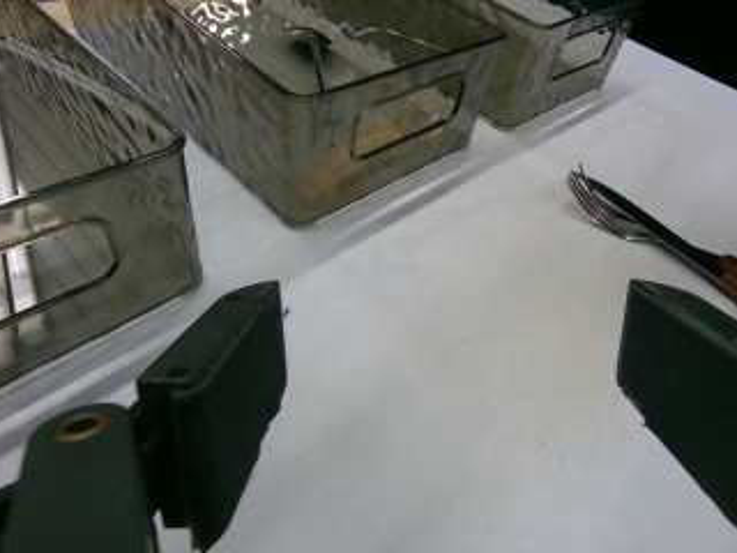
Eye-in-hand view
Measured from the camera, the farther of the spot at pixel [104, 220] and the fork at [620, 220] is the fork at [620, 220].
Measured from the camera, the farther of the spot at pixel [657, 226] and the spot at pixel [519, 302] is the spot at pixel [657, 226].
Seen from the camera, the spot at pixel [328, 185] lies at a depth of 0.257 m.
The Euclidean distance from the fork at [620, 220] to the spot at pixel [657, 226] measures 0.022 m.
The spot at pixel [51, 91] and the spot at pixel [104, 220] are 0.156 m apart.
